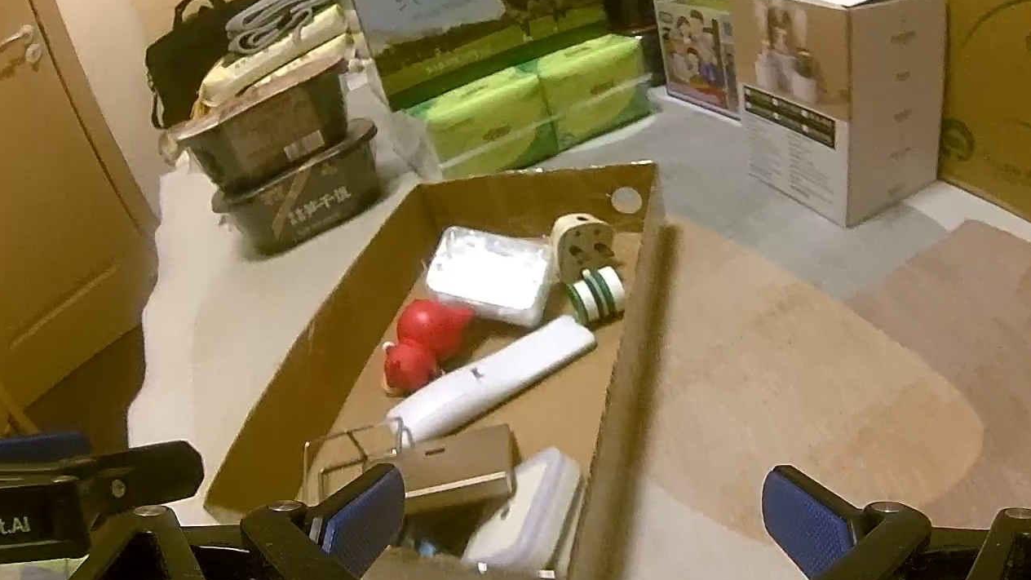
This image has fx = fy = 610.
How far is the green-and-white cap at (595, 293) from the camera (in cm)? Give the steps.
Actual size ~ 3.8 cm
Edge pixels: (586, 269), (606, 323)
Size in pixels = sqrt((606 - 586)**2 + (323 - 269)**2) = 58 px
Distance from the camera = focal length * actual size / size in pixels = 610 * 3.8 / 58 = 40.0 cm
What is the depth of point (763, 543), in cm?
28.0
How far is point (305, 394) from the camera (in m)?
0.369
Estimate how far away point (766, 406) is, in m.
0.343
